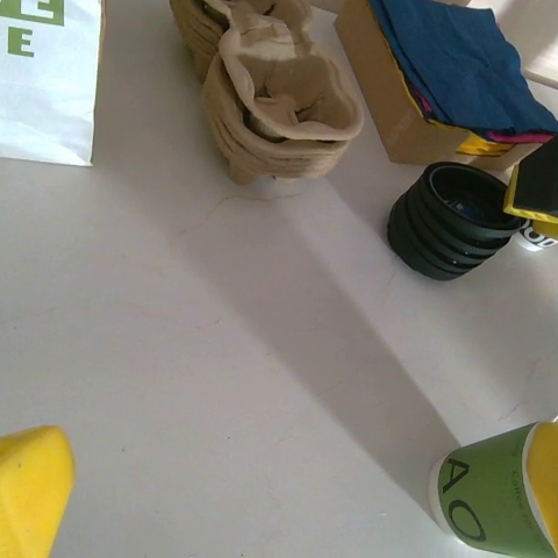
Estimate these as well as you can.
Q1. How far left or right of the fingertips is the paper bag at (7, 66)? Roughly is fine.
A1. left by 151 mm

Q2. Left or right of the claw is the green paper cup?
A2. right

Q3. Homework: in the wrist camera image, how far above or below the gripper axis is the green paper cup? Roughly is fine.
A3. down by 166 mm

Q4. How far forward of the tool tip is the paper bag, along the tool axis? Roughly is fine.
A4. 190 mm

